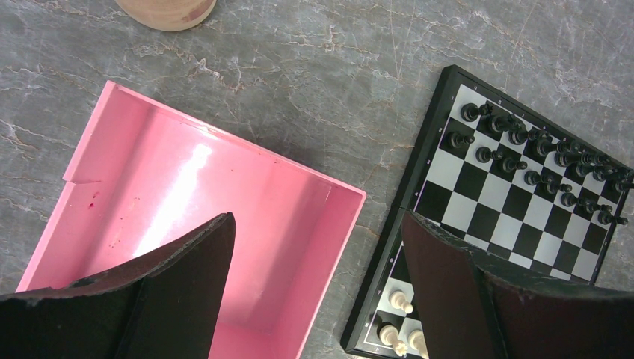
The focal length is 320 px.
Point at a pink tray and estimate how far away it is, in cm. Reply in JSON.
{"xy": [161, 171], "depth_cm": 24.8}
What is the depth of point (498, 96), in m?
0.314
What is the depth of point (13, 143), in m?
0.223
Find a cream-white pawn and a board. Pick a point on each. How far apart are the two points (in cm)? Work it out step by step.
Cream-white pawn: at (399, 302), depth ~ 29.7 cm
Board: at (502, 213), depth ~ 32.6 cm
Offset in the image plane ~ 13.7 cm
Depth offset = 32.6 - 29.7 = 2.9 cm
Distance = sqrt(offset in the image plane**2 + depth offset**2) = sqrt(13.7**2 + 2.9**2) = 14.0 cm
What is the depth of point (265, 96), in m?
0.268
